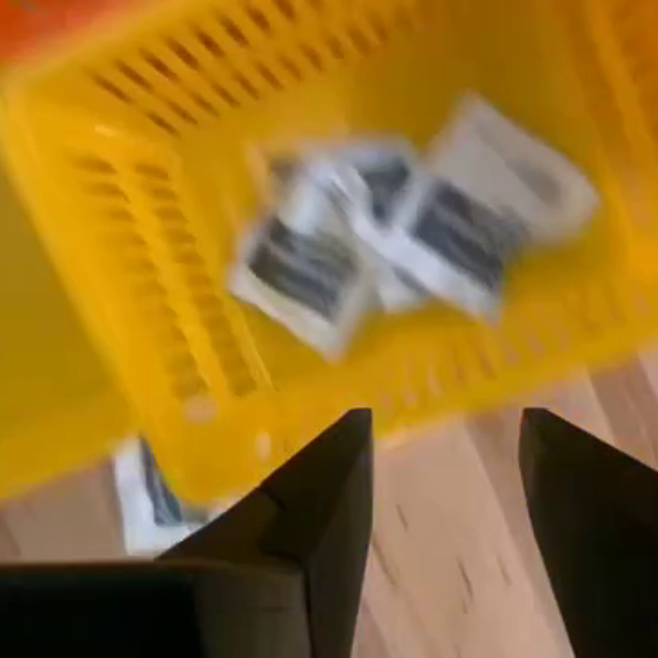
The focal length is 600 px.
- What is the Euclidean distance from the gripper fingertips to the yellow basket seen at 415,353 in millimeters? Leave out the unit.
= 72
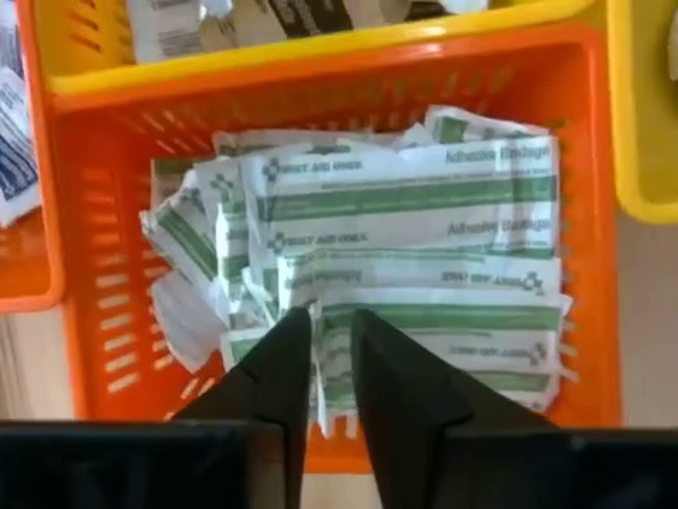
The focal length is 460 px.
- What is the Euclidean distance from the gripper fingertips to the orange basket seen at 105,212 in millimeters? Leave out the unit.
= 90
